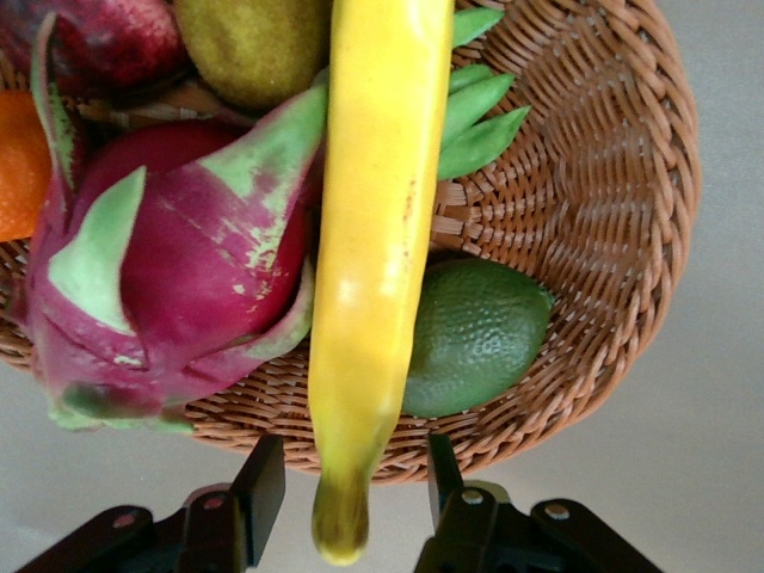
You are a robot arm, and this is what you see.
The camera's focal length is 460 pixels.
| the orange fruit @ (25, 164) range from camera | 17.2 centimeters. |
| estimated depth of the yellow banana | 13.8 centimeters. |
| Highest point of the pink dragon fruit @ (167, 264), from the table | 13.0 centimeters. |
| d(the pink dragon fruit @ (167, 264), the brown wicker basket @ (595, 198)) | 16.9 centimeters. |
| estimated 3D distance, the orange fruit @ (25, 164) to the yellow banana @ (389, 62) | 14.3 centimeters. |
